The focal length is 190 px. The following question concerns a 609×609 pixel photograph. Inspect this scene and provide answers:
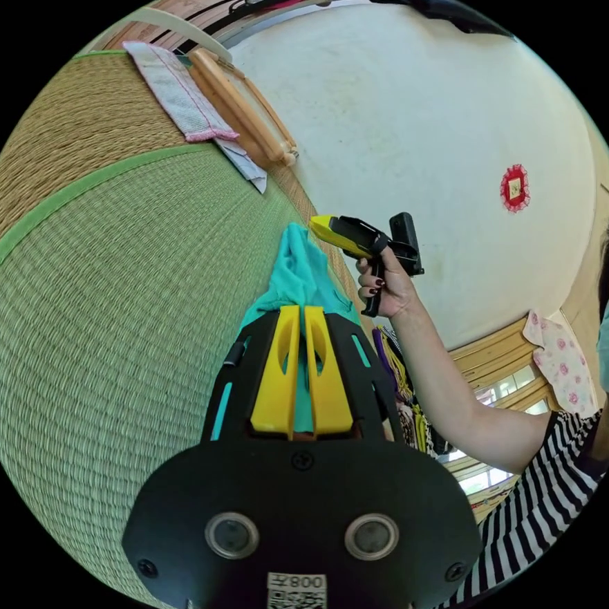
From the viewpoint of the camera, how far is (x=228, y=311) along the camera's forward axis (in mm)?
216

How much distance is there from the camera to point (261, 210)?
1.319 feet

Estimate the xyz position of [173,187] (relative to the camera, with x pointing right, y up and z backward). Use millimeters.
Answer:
(-161, 146, -183)

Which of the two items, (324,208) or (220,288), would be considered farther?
(324,208)

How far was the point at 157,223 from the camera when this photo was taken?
154mm

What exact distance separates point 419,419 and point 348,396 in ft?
4.689

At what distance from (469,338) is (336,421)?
2.956m

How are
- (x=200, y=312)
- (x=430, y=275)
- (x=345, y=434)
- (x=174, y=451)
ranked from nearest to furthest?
(x=345, y=434), (x=174, y=451), (x=200, y=312), (x=430, y=275)

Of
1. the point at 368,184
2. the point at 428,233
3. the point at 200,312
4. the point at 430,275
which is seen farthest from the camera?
the point at 430,275

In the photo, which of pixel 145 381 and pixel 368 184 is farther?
pixel 368 184

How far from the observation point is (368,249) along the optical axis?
0.873 feet

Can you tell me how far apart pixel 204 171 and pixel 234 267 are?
0.181 metres

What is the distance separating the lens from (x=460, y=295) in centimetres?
145.9

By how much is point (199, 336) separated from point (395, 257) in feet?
0.915

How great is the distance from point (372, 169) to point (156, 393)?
112.9 cm

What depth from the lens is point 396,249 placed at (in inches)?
11.12

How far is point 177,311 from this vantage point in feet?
0.503

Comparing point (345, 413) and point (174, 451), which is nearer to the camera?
point (345, 413)

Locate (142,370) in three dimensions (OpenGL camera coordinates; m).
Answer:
(-0.118, -0.046, -0.107)

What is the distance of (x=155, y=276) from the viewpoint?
0.141 metres

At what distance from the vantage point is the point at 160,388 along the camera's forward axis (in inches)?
4.48

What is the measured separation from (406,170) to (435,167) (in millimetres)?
185

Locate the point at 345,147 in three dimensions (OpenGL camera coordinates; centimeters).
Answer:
(19.5, 75.4, -75.0)
